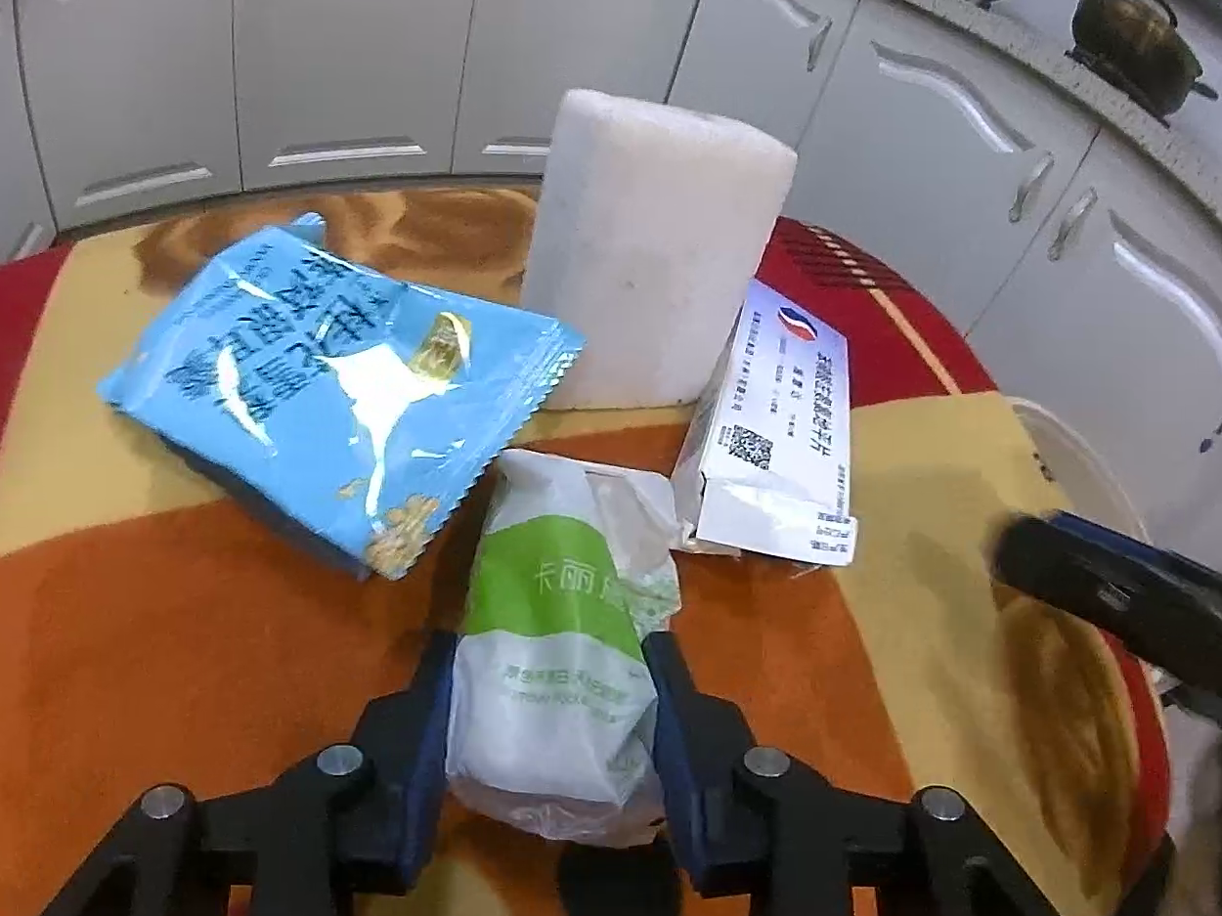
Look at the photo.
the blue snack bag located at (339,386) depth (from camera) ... 0.127 m
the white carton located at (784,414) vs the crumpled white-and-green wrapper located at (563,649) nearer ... The crumpled white-and-green wrapper
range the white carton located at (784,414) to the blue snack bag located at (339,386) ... 0.121 m
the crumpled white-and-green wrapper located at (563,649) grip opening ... 0.033 m
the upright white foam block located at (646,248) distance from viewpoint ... 0.132 m
